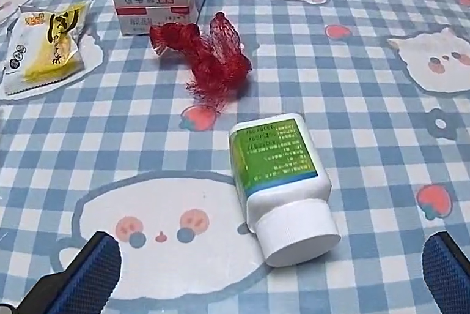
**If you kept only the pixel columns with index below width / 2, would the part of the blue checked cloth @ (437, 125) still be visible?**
No

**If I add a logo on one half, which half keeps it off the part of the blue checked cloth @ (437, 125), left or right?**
Left

